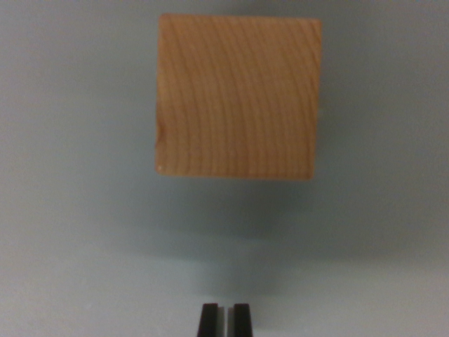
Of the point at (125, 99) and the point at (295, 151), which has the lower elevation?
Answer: The point at (125, 99).
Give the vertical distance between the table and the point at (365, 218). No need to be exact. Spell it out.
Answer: Zero inches.
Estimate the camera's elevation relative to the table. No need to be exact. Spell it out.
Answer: Six inches.
